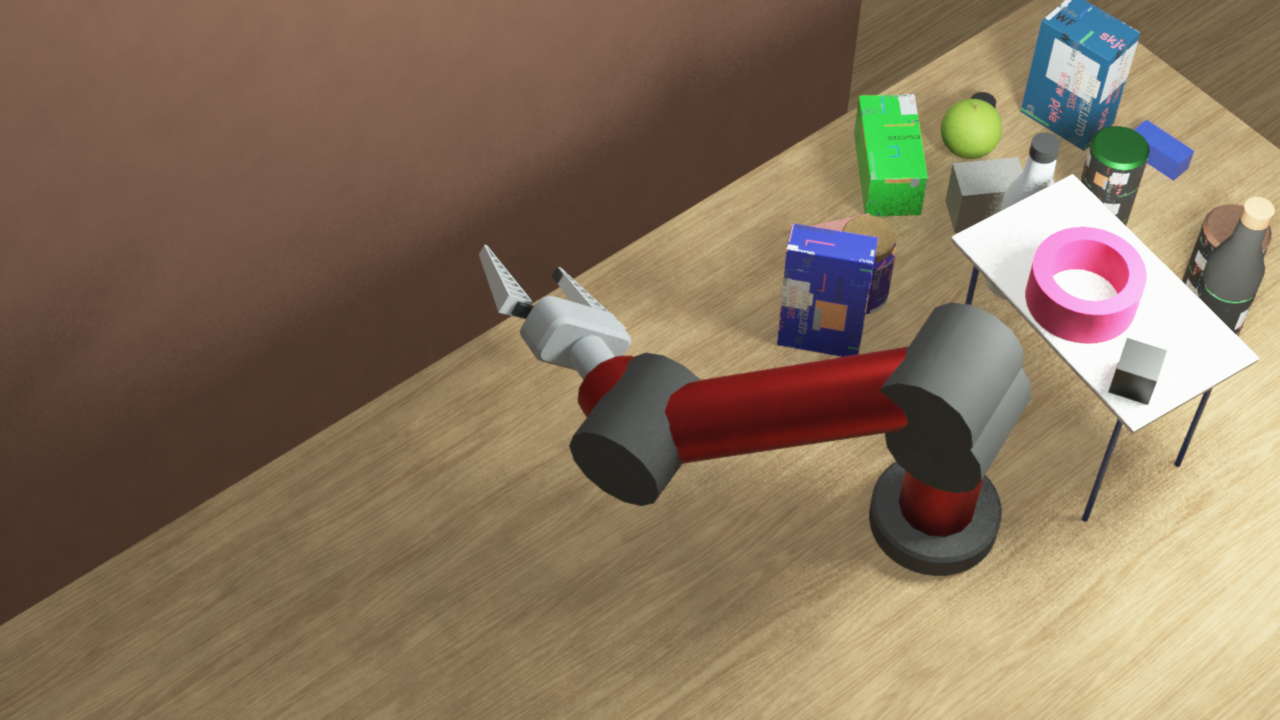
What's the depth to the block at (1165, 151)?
The scene depth at the block at (1165, 151) is 7.5 ft.
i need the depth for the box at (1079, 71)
In this image, the depth of the box at (1079, 71) is roughly 7.4 ft.
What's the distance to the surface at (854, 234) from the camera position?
The estimated depth of the surface at (854, 234) from the camera is 6.6 ft.
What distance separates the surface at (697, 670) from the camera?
The z-distance from the camera to the surface at (697, 670) is 6.3 ft.
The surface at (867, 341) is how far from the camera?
In this image, the depth of the surface at (867, 341) is roughly 7.1 ft.
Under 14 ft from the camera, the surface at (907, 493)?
yes
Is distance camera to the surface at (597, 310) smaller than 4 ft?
no
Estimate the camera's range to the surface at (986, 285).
In this image, the depth of the surface at (986, 285) is roughly 7.2 ft.
